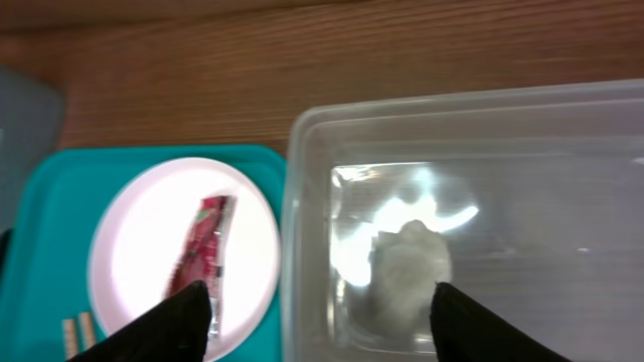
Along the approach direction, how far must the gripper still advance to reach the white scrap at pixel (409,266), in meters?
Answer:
0.15 m in the pointing direction.
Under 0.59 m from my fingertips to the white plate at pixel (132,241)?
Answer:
yes
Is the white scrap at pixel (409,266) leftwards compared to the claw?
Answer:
no
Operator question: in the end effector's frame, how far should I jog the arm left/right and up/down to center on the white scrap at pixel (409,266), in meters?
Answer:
The alignment correction needed for the white scrap at pixel (409,266) in the end effector's frame is 0.07 m to the right and 0.11 m down.
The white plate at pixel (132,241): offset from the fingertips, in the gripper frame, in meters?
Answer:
Measured from the fingertips in the tool frame, the white plate at pixel (132,241) lies 0.18 m to the left, 0.12 m down and 0.19 m forward.
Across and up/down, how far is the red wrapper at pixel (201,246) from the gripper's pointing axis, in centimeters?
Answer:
Go 11 cm to the left and 11 cm down.
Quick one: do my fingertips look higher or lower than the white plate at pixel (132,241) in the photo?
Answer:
In the photo, the fingertips appear lower than the white plate at pixel (132,241).
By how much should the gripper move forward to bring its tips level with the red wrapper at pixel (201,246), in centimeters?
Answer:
18 cm along the approach axis.
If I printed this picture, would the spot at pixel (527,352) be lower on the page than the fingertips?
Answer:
Yes.
